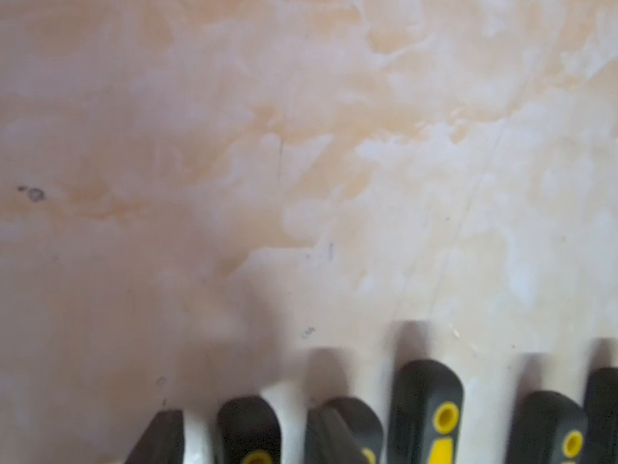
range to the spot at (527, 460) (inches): 5.8
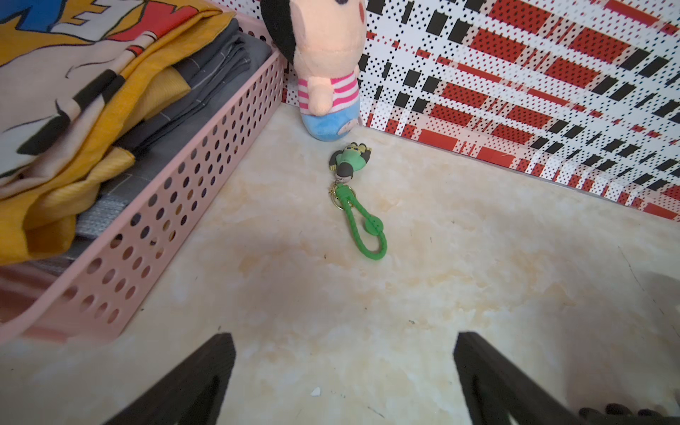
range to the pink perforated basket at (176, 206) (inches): 7.1
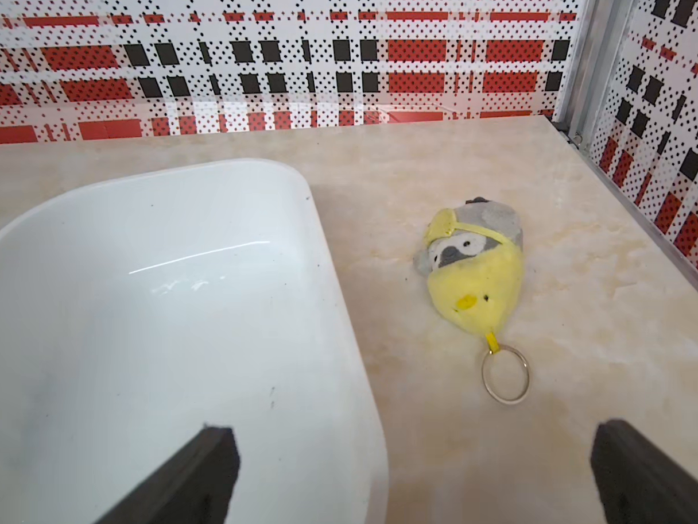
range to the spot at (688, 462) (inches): 6.8
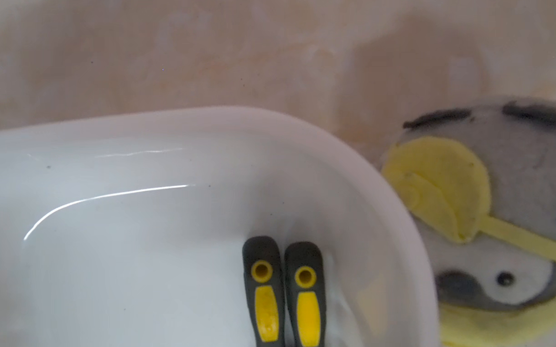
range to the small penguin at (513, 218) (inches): 3.5
